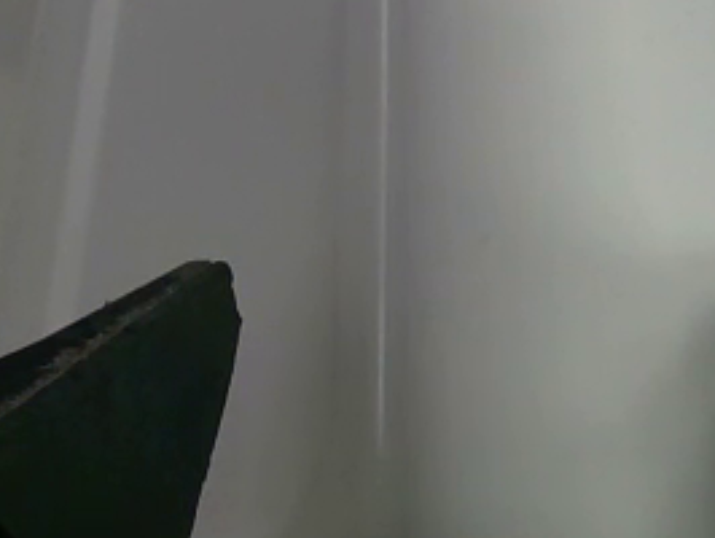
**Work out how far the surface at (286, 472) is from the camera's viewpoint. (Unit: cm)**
Estimated at 14.4 centimetres.

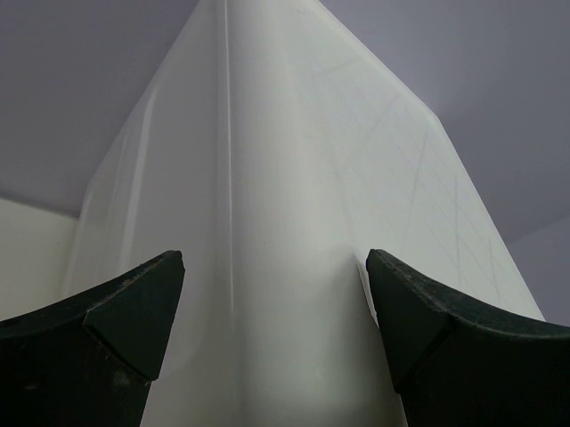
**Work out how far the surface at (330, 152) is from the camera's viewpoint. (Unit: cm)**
Estimated at 17.9 centimetres.

